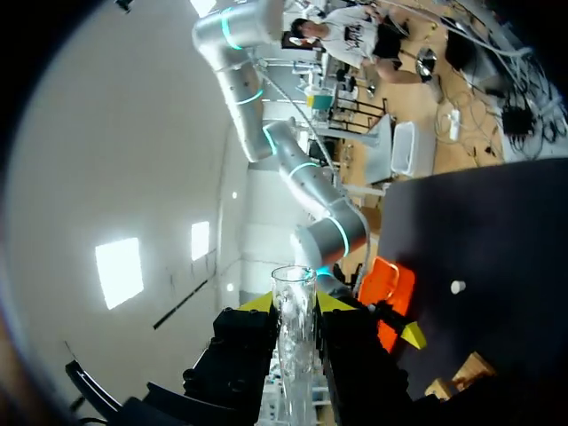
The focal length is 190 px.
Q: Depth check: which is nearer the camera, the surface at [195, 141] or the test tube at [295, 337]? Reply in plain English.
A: The test tube at [295, 337] is nearer.
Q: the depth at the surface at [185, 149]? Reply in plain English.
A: I'd estimate 2.21 meters.
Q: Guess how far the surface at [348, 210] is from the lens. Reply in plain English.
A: Around 0.41 meters.
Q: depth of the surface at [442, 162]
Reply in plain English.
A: It's about 1.06 meters away.
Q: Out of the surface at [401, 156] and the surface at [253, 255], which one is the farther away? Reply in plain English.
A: The surface at [253, 255] is the farther one.
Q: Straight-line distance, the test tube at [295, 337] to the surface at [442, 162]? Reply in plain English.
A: Best guess: 1.58 meters.
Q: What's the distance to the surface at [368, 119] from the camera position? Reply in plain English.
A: I'd estimate 2.50 meters.
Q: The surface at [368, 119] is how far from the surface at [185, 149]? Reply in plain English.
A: Roughly 2.79 meters in a straight line.
